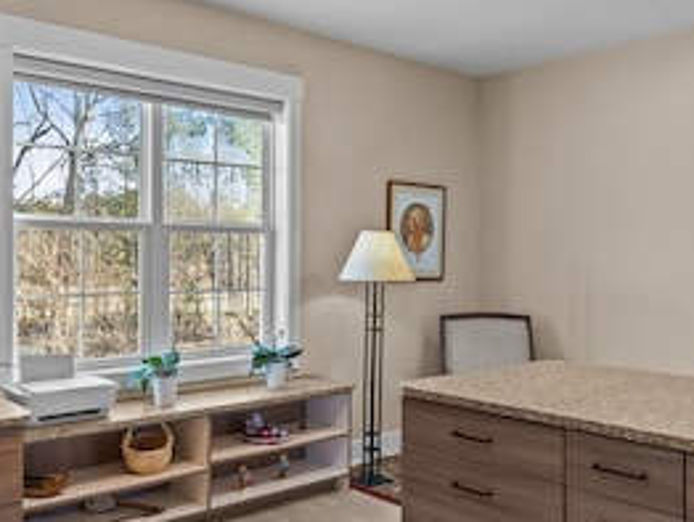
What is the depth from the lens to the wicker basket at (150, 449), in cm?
325.4
